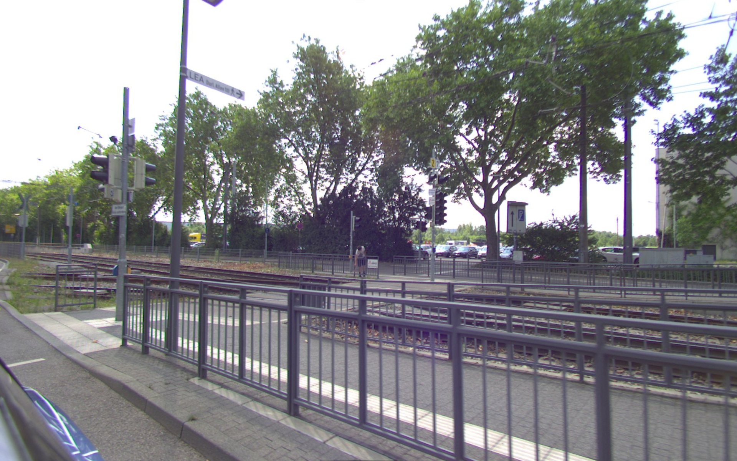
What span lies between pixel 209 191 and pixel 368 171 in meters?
27.7

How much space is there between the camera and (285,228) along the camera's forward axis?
40.4 metres

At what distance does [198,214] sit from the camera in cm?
5518

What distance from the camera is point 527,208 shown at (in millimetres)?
24458

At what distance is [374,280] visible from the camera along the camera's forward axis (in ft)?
43.7

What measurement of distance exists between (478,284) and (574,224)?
14.4 metres

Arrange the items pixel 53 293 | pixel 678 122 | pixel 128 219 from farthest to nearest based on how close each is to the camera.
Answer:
1. pixel 128 219
2. pixel 678 122
3. pixel 53 293

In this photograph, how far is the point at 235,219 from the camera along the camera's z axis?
43579 millimetres

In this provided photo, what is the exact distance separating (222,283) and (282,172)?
27.8 m

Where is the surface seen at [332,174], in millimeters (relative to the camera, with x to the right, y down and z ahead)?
(-2782, -4769, 34734)

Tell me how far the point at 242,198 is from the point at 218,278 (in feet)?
101

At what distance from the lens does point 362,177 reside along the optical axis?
37455 mm

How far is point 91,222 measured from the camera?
2937 inches

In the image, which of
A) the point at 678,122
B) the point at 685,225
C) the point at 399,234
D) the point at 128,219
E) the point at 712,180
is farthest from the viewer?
the point at 128,219

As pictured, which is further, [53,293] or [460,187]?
[460,187]

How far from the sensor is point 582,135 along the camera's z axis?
2504 cm

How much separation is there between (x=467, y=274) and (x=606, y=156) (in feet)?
51.3

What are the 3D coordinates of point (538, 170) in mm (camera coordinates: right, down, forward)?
(13960, -4518, 30389)

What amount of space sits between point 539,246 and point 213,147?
4354 cm

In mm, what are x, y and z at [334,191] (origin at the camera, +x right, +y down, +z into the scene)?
(-2640, -3448, 36068)

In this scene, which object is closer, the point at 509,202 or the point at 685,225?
the point at 509,202

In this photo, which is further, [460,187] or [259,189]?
[259,189]

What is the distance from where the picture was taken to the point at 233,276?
14752mm
